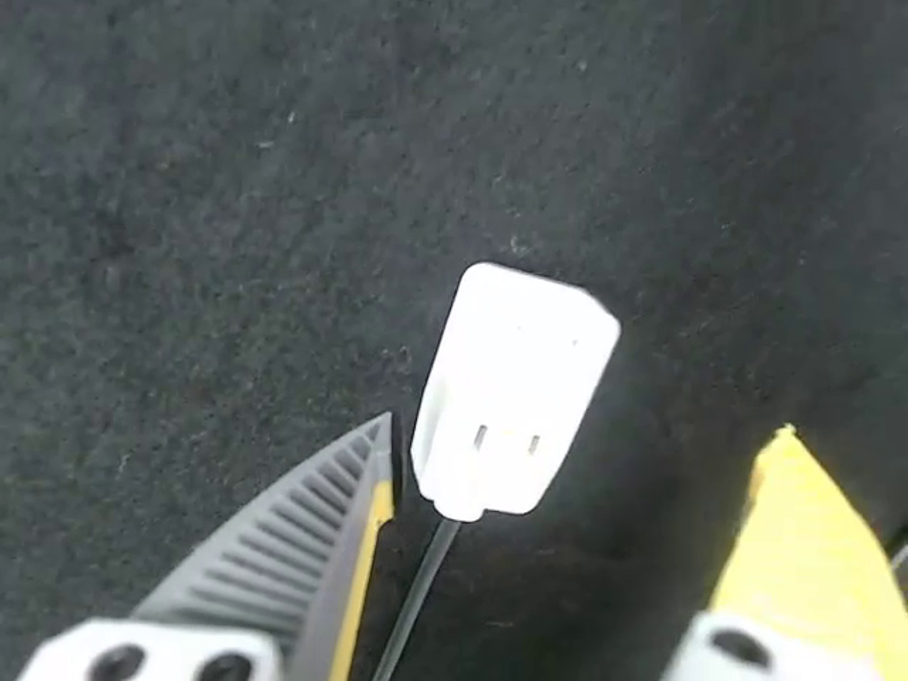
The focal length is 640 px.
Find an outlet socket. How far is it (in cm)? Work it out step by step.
Location: (514, 390)
Edges: (469, 520), (549, 279)
Span in pixels = sqrt((549 - 469)**2 + (520 - 279)**2) = 254 px
Actual span ~ 5.5 cm
Distance from the camera = focal length * actual span / span in pixels = 640 * 5.5 / 254 = 13.9 cm
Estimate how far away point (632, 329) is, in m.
0.149
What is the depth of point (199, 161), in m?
0.124
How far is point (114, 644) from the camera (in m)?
0.072
